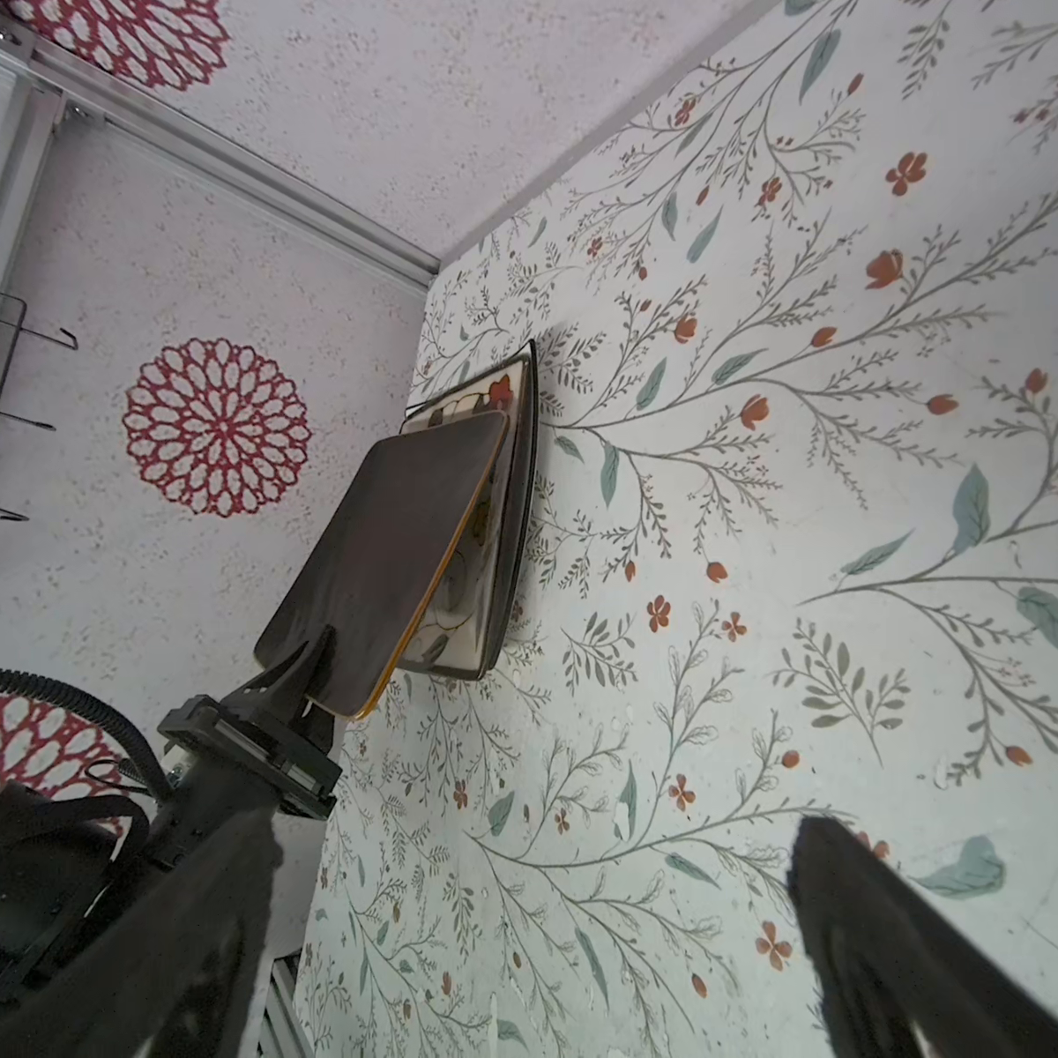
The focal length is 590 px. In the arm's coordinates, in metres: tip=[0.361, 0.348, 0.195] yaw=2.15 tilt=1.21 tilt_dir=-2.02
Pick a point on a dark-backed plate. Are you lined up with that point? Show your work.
Dark-backed plate: at (391, 540)
Spot straight below the gripper: (975, 839)
Gap right in the picture ≈ -0.284 m
Gap up in the picture ≈ 0.178 m
Picture right, in the arm's axes = (cos(yaw), sin(yaw)) = (cos(2.15), sin(2.15)) = (-0.547, 0.837)
Picture up, in the arm's axes = (-sin(yaw), cos(yaw)) = (-0.837, -0.547)
Move = gap right × picture right + gap up × picture up = -0.284 × (-0.547, 0.837) + 0.178 × (-0.837, -0.547) = (0.006, -0.335) m
Goal = tip + move = (0.361, 0.348) + (0.006, -0.335) = (0.367, 0.013) m
Length of the move = √(0.006² + (-0.335)²) = 0.335 m
Lined up (within 0.02 m)? 0.335 ≥ 0.02, so no
